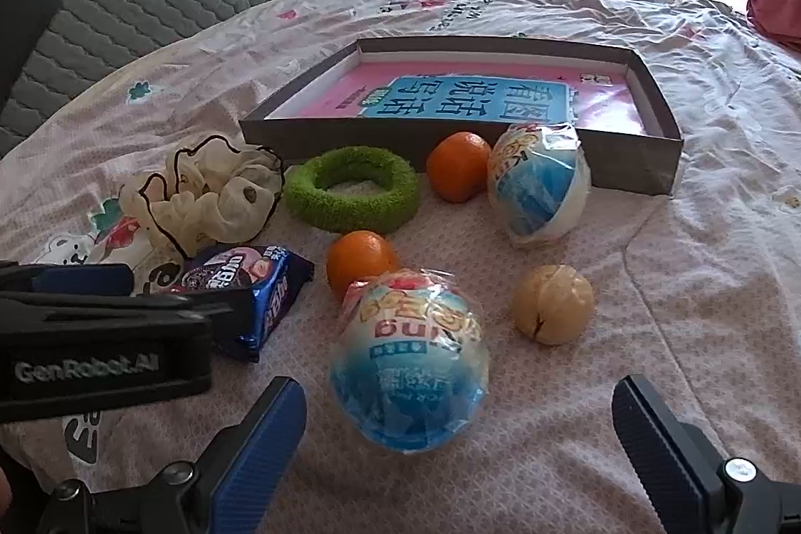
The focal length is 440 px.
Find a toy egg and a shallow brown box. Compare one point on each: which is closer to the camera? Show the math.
Toy egg: pixel (409, 356), depth ≈ 12.0 cm
Shallow brown box: pixel (290, 122), depth ≈ 26.8 cm
Comparison: 12.0 < 26.8
Answer: toy egg
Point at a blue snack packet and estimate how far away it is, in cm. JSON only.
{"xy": [274, 273], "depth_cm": 18.7}
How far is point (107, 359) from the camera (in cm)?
6.9
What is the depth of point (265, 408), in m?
0.093
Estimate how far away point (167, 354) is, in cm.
8.2
